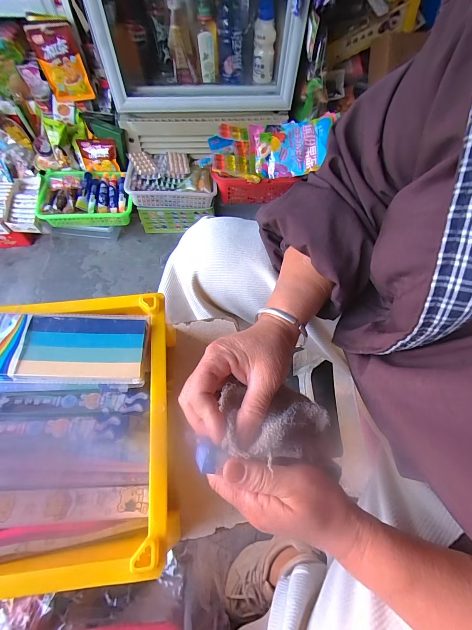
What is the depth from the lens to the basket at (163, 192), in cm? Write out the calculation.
Edges: (125, 184), (217, 190)
Real size across the view ≈ 29.7 cm
Size in the image = √((217 − 125)² + (190 − 184)²) = 92 px
Focal length ≈ 290 px
Depth = focal length × real size ÷ size in the image = 290 × 29.7 ÷ 92 = 93.6 cm
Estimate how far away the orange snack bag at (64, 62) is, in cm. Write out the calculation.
Edges: (44, 22), (77, 103)
Real size across the view ≈ 25.1 cm
Size in the image = √((77 − 44)² + (103 − 22)²) = 87 px
Depth = focal length × real size ÷ size in the image = 290 × 25.1 ÷ 87 = 83.7 cm
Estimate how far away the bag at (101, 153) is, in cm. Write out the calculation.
Edges: (79, 152), (117, 152)
Real size across the view ≈ 12.1 cm
Size in the image = 117 − 79 = 38 px
Depth = focal length × real size ÷ size in the image = 290 × 12.1 ÷ 38 = 92.3 cm
